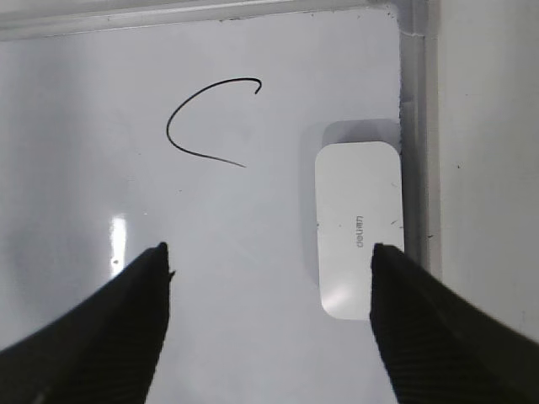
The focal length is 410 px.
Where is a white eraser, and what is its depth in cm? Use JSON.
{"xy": [358, 185], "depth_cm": 29.4}
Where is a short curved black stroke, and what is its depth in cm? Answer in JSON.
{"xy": [240, 79], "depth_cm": 33.8}
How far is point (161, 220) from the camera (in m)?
0.358
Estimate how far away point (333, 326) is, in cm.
33.2
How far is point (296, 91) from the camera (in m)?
0.330
